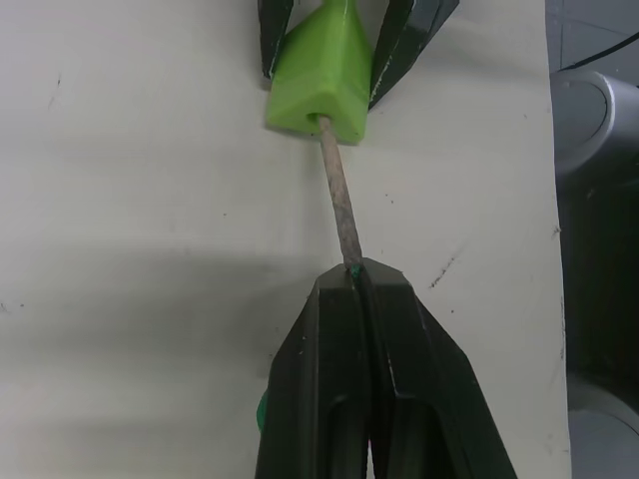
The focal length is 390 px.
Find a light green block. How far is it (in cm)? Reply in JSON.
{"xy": [322, 70], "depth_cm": 10.7}
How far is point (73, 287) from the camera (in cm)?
11.0
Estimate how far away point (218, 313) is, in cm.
11.4
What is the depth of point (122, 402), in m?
0.105
